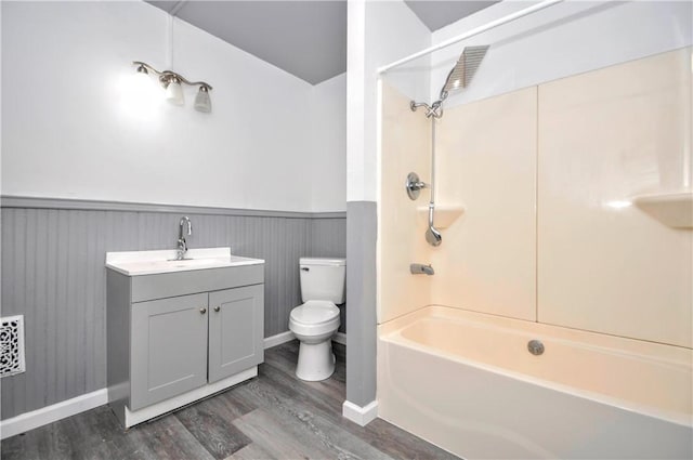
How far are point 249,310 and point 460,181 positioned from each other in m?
1.60

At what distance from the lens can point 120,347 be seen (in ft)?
5.36

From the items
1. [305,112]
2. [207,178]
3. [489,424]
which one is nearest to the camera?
[489,424]

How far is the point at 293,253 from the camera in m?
2.88

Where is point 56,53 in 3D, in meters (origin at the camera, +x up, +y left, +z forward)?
(0.93, 1.53, 1.67)

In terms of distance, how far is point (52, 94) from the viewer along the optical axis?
165 centimetres

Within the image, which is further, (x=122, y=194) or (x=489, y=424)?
(x=122, y=194)

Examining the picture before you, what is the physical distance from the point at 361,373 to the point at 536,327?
1007 millimetres

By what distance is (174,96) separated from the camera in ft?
6.67

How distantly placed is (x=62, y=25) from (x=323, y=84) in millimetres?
1863

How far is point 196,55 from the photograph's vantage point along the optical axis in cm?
223

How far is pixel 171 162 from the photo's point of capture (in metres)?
2.11

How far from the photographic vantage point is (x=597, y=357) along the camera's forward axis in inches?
59.7

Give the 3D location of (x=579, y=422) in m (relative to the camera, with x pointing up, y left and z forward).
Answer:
(-0.67, -0.82, 1.11)

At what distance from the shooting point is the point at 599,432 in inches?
42.0

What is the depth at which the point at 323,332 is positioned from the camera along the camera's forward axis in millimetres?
2055

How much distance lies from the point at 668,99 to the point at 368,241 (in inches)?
59.5

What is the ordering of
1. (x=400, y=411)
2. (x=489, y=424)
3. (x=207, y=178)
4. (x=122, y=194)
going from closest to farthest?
(x=489, y=424) → (x=400, y=411) → (x=122, y=194) → (x=207, y=178)

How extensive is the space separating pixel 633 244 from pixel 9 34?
10.4ft

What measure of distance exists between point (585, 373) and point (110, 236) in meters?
2.63

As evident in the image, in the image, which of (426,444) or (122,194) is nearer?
(426,444)

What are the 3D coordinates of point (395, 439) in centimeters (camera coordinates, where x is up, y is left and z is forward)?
(-100, -23, 150)

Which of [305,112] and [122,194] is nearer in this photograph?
[122,194]
